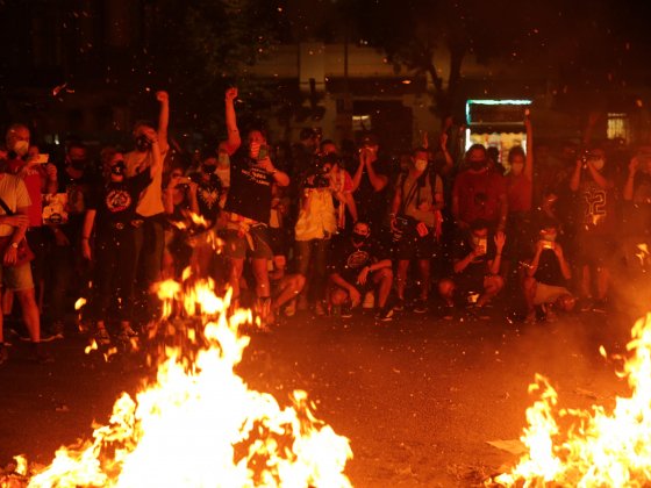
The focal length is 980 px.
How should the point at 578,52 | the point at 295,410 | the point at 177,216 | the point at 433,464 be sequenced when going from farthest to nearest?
the point at 578,52 > the point at 177,216 > the point at 295,410 > the point at 433,464

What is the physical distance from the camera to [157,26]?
25.0 m

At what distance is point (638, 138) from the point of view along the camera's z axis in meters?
28.6

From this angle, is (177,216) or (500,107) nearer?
(177,216)

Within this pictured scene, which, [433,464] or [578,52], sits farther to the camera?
[578,52]

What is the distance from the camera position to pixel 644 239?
11607 mm

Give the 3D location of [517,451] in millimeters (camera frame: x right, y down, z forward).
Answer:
(1169, 1261, 5945)

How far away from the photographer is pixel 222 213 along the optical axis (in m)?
9.68

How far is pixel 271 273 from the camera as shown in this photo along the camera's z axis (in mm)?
10875

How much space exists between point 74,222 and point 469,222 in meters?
4.48

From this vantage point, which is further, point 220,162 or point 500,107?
point 500,107

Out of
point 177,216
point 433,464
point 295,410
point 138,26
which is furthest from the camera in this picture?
point 138,26

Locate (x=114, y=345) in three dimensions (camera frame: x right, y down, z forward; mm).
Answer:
(-1955, 943, 9010)

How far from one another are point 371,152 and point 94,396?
17.5ft

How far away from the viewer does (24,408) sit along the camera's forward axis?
6.91 m

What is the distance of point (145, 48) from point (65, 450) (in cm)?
2073

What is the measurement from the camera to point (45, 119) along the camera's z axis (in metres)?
29.1

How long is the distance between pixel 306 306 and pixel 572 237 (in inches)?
128

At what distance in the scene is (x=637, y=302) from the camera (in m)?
11.4

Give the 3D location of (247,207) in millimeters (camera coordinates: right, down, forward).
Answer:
(-759, -354, 9419)

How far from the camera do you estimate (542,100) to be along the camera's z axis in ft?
103

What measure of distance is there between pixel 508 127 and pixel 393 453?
21.7m

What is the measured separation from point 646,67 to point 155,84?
12426 millimetres
